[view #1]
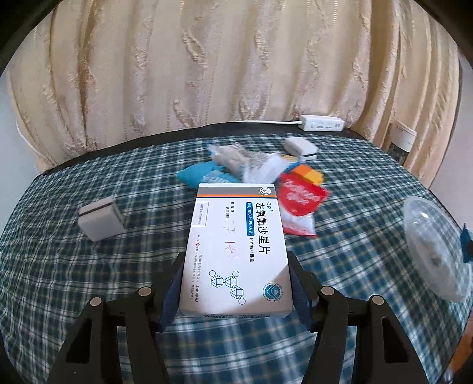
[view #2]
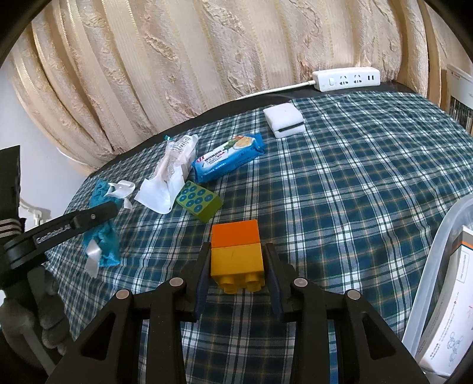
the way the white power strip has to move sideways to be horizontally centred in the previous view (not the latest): left.
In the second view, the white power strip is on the right.
